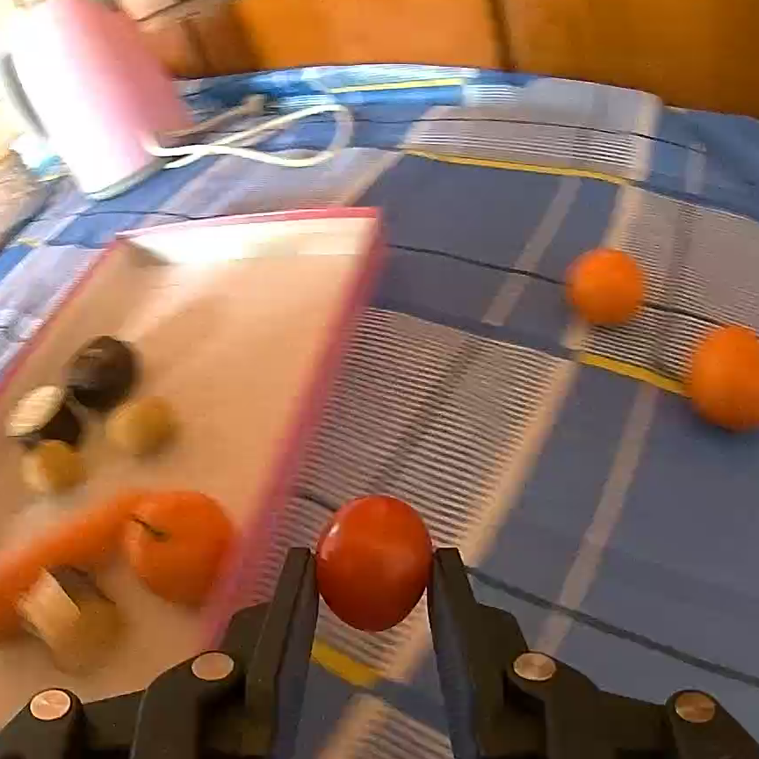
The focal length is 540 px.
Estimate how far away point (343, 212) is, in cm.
27.4
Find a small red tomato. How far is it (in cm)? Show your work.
Pixel: (375, 545)
Edges: (339, 617), (408, 505)
Size in the image = sqrt((408 - 339)^2 + (617 - 505)^2) = 132 px
Real size ≈ 3.0 cm
Distance from the camera = focal length * real size / size in the image = 540 * 3.0 / 132 = 12.3 cm
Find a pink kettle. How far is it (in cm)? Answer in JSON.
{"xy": [83, 73], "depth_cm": 38.4}
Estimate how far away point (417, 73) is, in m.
0.438
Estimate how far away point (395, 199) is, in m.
0.325
